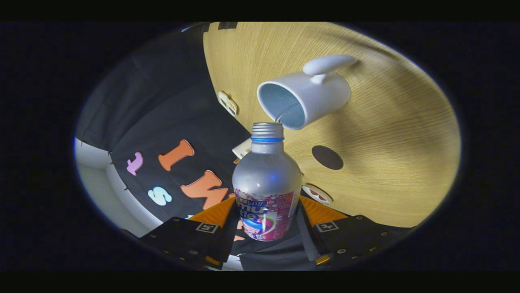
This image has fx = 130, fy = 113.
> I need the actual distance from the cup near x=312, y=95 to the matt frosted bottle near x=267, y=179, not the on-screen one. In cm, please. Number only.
9.5
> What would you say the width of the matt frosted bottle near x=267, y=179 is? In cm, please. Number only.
5.8
